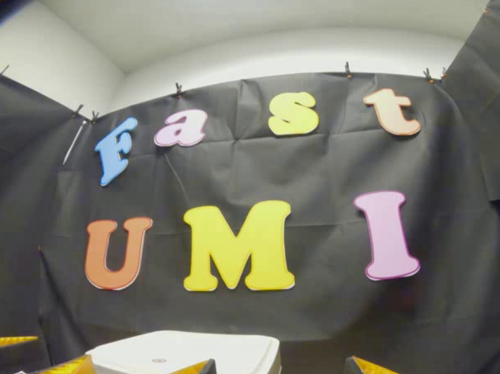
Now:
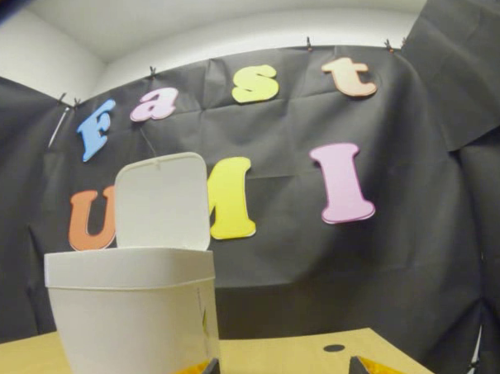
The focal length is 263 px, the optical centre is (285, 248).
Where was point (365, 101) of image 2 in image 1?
[409, 141]
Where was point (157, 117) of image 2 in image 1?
[184, 144]
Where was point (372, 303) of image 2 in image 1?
[407, 356]
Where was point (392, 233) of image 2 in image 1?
[431, 286]
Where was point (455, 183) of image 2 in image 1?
[495, 235]
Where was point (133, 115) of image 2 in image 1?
[157, 138]
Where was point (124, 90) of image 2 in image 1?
[147, 107]
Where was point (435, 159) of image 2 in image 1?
[477, 209]
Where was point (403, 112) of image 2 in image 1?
[446, 155]
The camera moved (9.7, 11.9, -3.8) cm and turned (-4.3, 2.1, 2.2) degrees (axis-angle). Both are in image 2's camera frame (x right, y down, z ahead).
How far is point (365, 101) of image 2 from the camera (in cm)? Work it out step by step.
Match in image 1: (409, 141)
Lens distortion: too large to triangulate
Estimated depth: about 81.4 cm
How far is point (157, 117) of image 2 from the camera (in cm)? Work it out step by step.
Match in image 1: (184, 144)
Lens distortion: too large to triangulate
Estimated depth: about 90.2 cm
